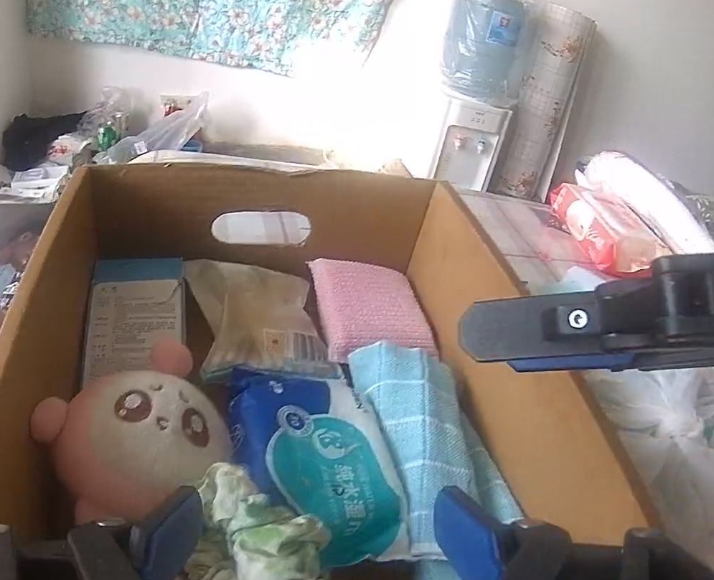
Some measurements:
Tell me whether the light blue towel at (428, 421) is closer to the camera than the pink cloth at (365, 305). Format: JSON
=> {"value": true}
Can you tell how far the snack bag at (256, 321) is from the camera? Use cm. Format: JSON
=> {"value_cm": 36.6}
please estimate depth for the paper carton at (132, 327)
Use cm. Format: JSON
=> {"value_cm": 34.5}
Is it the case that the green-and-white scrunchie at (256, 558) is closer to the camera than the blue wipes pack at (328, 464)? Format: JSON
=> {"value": true}
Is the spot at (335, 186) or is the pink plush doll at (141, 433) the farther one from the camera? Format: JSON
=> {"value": "spot at (335, 186)"}
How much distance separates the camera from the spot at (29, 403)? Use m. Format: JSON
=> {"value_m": 0.221}
